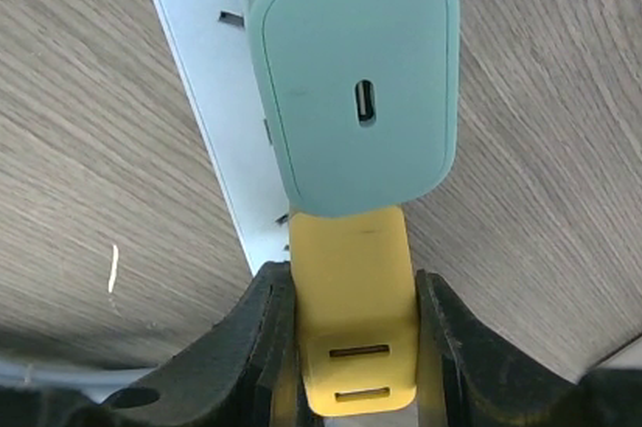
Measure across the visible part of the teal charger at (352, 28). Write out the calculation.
Actual size: about 2.9 cm
Endpoints: (251, 50), (458, 6)
Size in pixels = sqrt((458 - 251)^2 + (50 - 6)^2) = 212 px
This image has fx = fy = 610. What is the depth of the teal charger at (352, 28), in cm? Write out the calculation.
Depth = focal length * actual size / size in pixels = 610 * 2.9 / 212 = 8.3 cm
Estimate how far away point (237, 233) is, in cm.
19.8
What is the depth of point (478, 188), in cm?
20.9
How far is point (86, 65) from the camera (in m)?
0.15
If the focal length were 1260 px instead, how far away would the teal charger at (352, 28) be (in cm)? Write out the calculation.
Depth = focal length * actual size / size in pixels = 1260 * 2.9 / 212 = 17.2 cm
